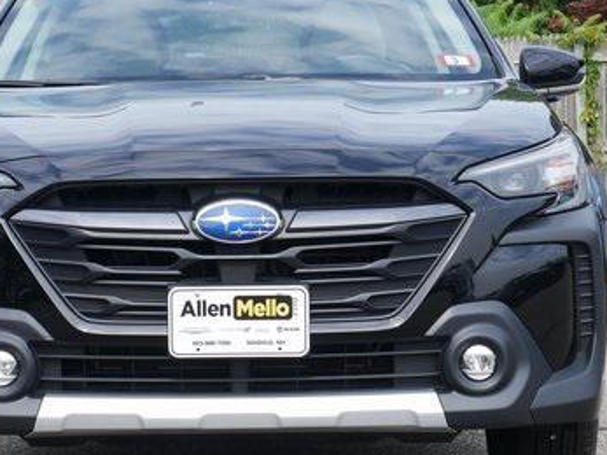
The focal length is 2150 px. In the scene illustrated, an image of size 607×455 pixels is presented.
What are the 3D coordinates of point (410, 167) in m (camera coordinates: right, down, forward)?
(0.28, -0.16, 5.57)

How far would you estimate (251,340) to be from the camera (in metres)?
5.48

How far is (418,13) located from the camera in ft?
23.5

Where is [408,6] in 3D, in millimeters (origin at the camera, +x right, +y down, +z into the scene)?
(349, -737, 7180)

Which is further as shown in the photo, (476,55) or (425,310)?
(476,55)

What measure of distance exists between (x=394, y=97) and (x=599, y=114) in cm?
1576

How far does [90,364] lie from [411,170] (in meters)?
0.97

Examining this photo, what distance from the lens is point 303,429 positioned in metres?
5.48

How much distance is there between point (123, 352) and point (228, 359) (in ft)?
0.90

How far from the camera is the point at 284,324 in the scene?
216 inches

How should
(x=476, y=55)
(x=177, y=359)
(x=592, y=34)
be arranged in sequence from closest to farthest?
(x=177, y=359), (x=476, y=55), (x=592, y=34)

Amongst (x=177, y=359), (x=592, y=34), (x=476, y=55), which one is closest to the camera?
(x=177, y=359)

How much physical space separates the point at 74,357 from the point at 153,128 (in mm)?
666

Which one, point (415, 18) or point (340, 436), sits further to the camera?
point (415, 18)

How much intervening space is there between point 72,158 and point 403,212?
869 millimetres

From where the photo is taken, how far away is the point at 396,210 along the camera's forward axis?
18.2 feet

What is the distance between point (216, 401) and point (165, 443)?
265mm

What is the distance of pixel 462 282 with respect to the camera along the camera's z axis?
5.57m

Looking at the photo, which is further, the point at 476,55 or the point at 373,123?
the point at 476,55

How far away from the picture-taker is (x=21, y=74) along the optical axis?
6.76m

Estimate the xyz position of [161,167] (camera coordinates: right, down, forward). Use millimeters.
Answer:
(-365, -155, 5518)

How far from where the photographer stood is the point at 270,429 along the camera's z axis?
5.47m

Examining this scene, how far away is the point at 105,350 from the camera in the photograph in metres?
5.53
